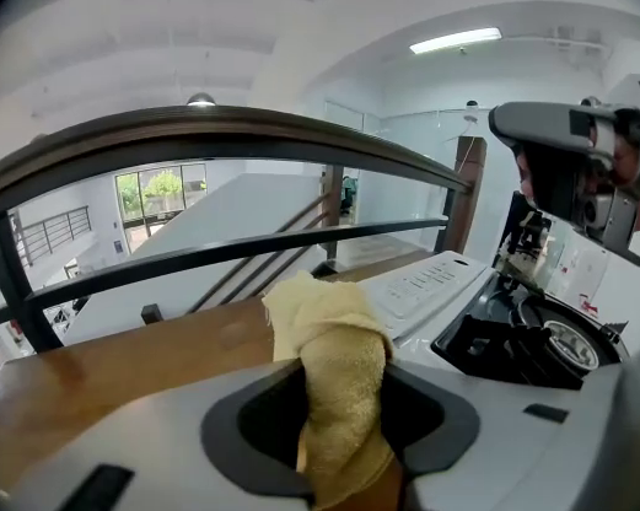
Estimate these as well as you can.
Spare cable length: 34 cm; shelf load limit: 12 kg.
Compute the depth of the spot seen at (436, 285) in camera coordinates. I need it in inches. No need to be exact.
6
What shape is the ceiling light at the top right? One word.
Rectangular
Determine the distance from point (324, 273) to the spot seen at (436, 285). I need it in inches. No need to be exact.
79
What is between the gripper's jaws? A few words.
A yellow cloth
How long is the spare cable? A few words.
34 cm
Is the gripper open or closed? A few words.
Partly open, around something
